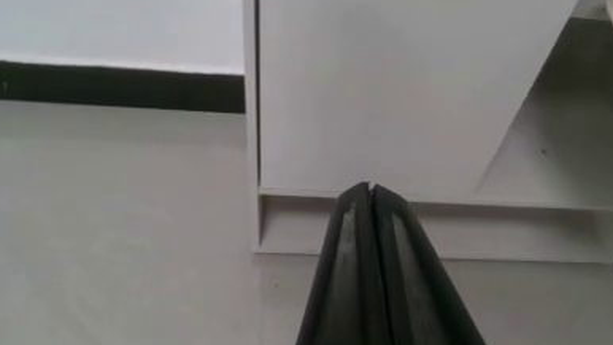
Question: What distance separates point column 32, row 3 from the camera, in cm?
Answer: 59.6

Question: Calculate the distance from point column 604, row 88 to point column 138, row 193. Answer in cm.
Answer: 55.9

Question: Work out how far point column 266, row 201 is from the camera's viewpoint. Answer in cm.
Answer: 60.9

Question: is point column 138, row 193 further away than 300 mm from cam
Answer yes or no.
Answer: yes

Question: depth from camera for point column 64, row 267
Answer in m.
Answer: 0.550

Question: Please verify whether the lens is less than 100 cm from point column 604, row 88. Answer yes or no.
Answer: yes

